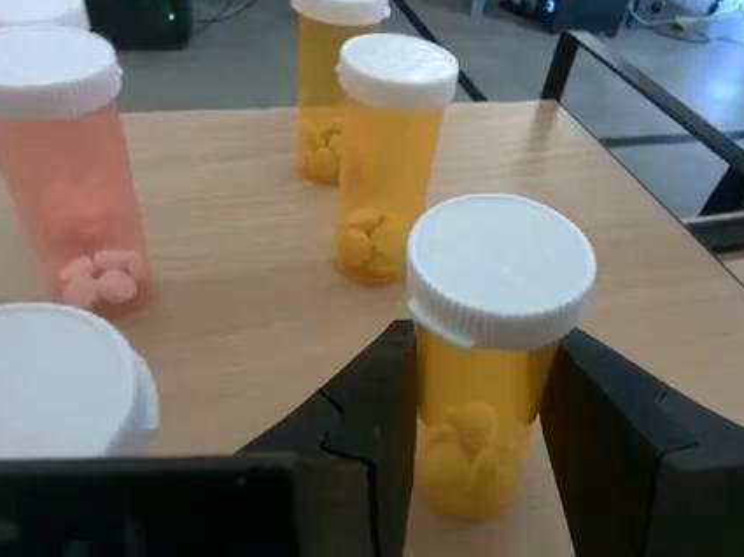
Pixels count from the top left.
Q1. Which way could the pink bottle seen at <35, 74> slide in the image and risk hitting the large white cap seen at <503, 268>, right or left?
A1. right

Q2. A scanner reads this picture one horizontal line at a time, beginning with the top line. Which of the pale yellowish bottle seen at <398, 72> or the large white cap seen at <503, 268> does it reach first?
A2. the pale yellowish bottle

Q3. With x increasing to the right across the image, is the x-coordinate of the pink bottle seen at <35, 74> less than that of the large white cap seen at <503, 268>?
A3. yes

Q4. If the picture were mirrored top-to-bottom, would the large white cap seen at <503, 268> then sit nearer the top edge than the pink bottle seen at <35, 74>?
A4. yes

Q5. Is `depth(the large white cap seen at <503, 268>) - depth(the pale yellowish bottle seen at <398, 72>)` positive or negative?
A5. negative

